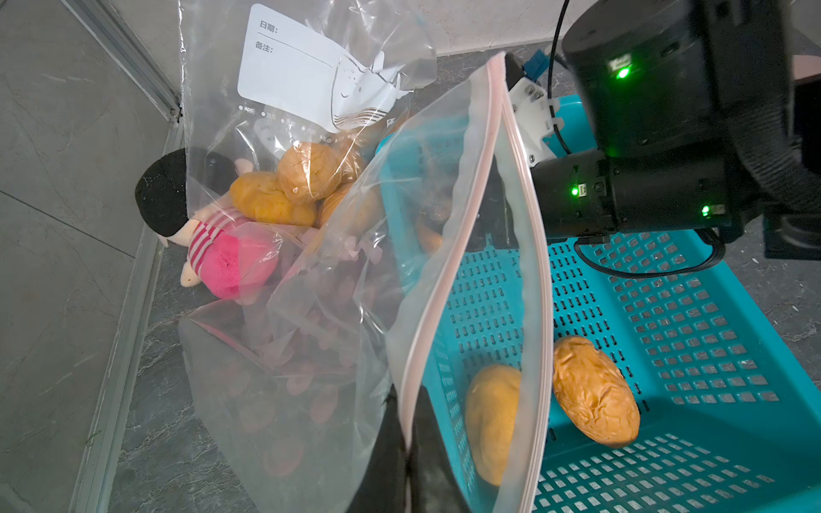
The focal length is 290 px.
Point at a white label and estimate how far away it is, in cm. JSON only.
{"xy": [300, 73], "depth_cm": 25.8}
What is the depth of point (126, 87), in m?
0.452
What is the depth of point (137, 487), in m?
0.272
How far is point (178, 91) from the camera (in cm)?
52.4
